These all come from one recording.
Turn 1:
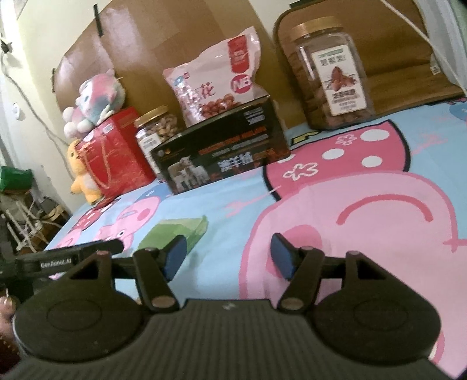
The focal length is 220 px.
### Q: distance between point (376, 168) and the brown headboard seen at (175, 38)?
49.1 cm.

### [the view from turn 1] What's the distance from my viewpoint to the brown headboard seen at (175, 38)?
41.6 cm.

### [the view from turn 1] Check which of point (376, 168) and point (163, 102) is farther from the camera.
Point (163, 102).

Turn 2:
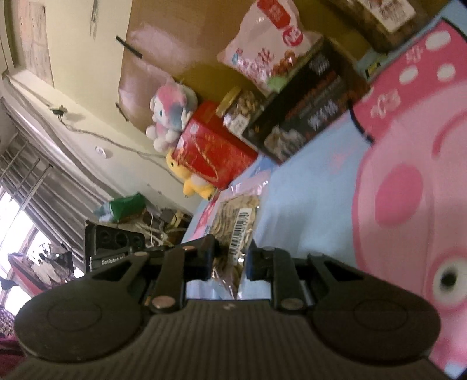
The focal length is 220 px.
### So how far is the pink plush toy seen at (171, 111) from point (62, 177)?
198.3 cm.

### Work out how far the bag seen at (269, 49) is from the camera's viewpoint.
35.5 cm.

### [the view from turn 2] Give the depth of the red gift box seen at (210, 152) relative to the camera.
57.2 cm.

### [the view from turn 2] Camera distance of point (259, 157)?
51.6 cm.

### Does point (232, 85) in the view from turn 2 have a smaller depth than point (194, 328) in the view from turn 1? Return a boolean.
False

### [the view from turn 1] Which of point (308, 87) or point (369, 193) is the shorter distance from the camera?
Point (369, 193).

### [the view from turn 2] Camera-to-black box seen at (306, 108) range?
26.5 cm.

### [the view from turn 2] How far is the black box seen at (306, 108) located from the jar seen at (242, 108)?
21.0 cm.

